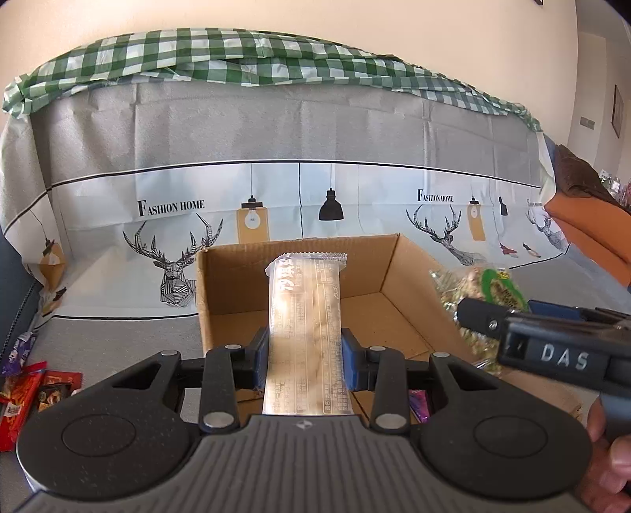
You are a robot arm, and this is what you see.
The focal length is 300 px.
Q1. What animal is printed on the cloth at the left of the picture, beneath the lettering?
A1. Deer

Q2. Which is the more faraway one, the long pale wafer bar at column 304, row 316 or pixel column 291, row 189?
A2. pixel column 291, row 189

Q3. Determine the distance from pixel column 235, row 284 to pixel column 145, row 328.
A3. 15.2 cm

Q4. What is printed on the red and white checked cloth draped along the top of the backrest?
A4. The checked cloth is green and white, with only checks visible.

Q5. Compute the depth of pixel column 145, row 328 in camera coordinates.
A5. 35.7 cm

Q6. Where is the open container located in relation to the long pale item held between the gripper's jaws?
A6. Directly behind it

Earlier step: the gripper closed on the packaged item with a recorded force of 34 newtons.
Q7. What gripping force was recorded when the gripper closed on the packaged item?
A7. 34 newtons

